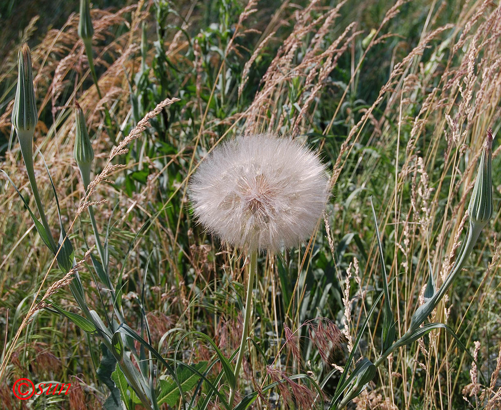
**Question:** How far back from the lens is the green leaf near <388, 312>?
**Answer:** 47.0 cm

**Question:** Please tell me the depth of the flower stem near <246, 318> as seen from the camera.
**Answer:** 48.4 cm

**Question:** What's the camera depth reading for the fluffy seed ball?
**Answer:** 48.9 cm

